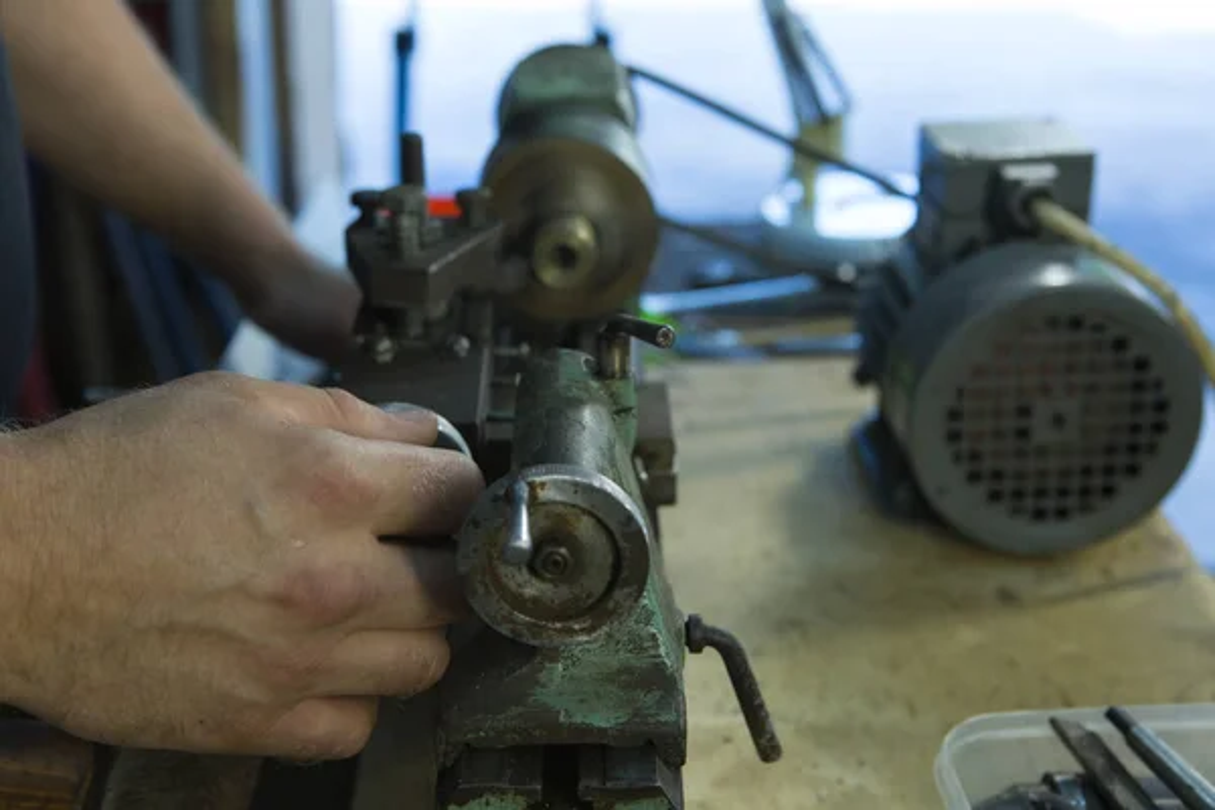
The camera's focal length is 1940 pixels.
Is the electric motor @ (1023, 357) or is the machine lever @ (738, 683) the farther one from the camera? electric motor
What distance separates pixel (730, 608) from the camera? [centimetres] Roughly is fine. 89
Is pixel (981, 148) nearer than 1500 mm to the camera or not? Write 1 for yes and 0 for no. 1
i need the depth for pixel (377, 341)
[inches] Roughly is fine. 32
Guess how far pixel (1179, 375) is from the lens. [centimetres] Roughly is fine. 89
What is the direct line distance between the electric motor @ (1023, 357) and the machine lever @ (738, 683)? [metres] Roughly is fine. 0.27
